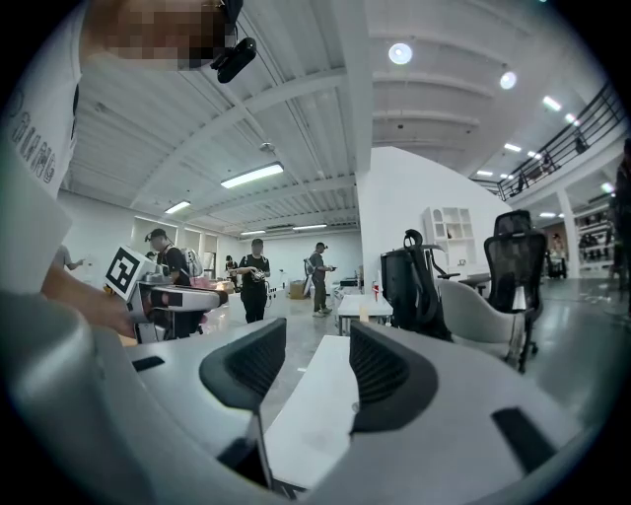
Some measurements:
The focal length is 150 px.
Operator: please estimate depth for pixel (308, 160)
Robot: 2.23m.
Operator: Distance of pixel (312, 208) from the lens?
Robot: 4.28m.
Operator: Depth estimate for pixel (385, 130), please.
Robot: 4.45m.
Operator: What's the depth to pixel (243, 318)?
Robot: 2.81m.
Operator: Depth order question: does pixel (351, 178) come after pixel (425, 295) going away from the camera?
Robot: Yes.
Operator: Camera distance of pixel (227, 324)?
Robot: 2.58m.
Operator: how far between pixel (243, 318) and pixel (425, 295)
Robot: 3.20m.
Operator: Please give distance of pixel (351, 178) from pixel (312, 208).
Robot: 1.82m.
